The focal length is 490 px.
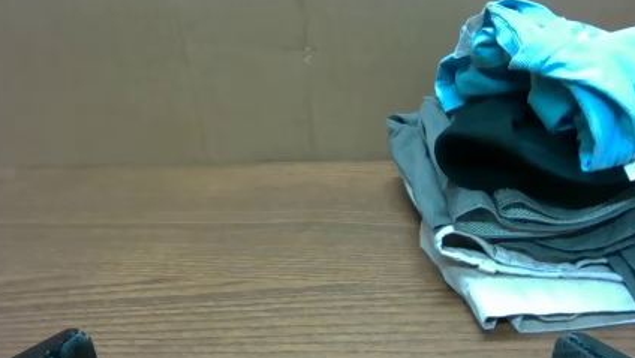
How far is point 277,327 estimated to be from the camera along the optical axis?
0.368 m

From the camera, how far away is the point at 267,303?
395 millimetres

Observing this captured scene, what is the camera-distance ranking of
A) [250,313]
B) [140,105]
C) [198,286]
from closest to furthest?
[250,313], [198,286], [140,105]

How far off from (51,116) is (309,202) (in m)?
0.397

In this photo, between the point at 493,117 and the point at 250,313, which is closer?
the point at 493,117

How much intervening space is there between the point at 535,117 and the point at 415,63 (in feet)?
0.817

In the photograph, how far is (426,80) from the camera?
0.590 meters

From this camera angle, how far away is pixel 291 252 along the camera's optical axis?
1.509 ft

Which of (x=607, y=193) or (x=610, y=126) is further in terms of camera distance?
(x=607, y=193)

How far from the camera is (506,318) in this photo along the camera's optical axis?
33.8cm

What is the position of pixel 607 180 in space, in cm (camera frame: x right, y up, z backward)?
(19.0, -0.1, -31.5)

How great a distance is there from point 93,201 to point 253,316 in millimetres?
320

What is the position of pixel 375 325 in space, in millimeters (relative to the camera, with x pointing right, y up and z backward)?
(43, -109, -361)

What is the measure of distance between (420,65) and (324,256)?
0.901ft

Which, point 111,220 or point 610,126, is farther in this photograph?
point 111,220

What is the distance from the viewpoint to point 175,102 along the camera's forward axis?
639 mm

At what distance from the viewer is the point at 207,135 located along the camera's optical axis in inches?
25.81

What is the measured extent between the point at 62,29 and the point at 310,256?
43.9 centimetres

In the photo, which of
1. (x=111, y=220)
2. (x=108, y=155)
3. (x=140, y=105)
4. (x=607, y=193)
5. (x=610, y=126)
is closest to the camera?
(x=610, y=126)

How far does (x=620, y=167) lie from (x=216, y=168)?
1.573ft

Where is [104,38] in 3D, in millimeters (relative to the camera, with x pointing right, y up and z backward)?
(-268, 177, -609)

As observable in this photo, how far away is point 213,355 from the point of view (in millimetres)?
348

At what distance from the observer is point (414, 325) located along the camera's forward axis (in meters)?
0.358
